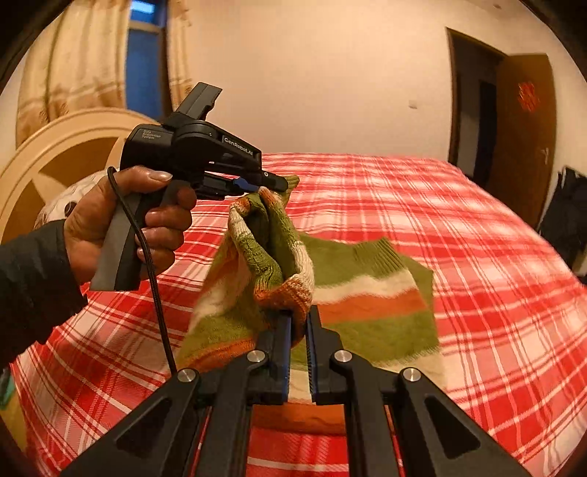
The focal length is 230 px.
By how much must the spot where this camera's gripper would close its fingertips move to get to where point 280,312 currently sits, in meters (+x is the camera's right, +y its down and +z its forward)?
(-0.008, -0.008, -0.025)

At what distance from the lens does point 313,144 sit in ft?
6.058

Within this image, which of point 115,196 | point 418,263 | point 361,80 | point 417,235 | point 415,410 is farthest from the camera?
point 361,80

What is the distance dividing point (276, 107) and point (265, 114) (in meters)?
0.120

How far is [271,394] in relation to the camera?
0.061m

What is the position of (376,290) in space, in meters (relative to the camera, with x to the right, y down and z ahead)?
(0.093, 0.044, 0.246)

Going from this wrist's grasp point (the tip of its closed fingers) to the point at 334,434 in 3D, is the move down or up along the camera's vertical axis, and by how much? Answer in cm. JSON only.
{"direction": "down", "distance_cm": 10.8}

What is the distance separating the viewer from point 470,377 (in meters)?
0.151

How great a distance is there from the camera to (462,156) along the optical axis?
2.771 m

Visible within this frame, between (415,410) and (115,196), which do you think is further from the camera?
(115,196)

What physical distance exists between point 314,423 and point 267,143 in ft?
6.758

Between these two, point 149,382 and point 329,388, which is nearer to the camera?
point 329,388

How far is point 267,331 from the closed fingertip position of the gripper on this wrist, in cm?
4.1

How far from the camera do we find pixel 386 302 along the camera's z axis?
22.9 cm

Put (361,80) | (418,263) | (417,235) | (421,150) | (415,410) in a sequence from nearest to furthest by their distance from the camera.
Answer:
(415,410)
(418,263)
(417,235)
(361,80)
(421,150)

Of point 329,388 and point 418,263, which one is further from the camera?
point 418,263

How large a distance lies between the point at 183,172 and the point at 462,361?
31.8 cm

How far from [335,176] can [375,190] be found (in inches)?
7.64

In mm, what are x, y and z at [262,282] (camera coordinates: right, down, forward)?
(-17, 15, 114)

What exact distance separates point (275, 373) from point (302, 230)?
377 mm

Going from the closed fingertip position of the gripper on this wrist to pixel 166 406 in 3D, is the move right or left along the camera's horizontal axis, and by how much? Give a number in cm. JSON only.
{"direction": "left", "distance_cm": 4.0}

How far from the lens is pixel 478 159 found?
2.666 metres

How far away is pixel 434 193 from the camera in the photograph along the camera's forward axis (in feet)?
1.960

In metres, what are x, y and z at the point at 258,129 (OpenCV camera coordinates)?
(-0.334, -1.098, 1.779)

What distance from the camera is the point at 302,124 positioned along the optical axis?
1747 mm

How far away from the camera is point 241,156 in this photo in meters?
0.153

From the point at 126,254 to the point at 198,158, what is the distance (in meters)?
0.086
